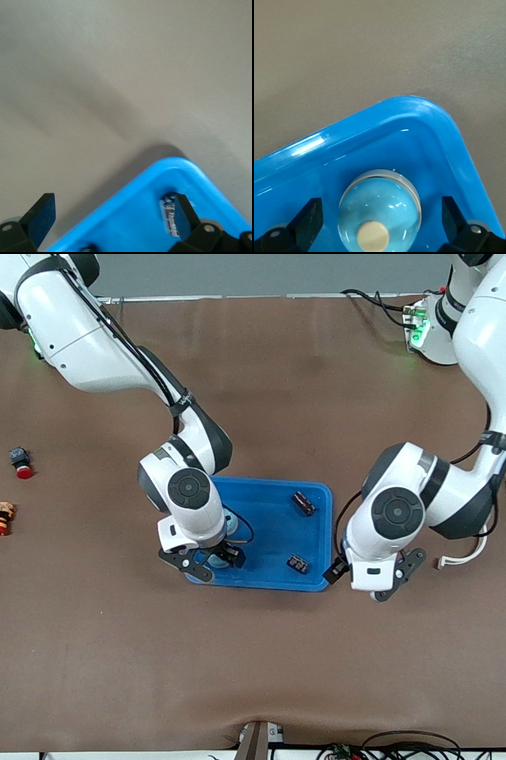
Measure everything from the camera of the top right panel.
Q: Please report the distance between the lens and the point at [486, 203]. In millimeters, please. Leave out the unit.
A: 128
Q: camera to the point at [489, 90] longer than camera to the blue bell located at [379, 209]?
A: Yes
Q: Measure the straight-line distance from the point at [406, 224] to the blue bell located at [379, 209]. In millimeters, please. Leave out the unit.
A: 20
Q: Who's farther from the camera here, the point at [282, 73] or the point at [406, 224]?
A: point at [282, 73]
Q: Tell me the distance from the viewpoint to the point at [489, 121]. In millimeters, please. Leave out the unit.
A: 154
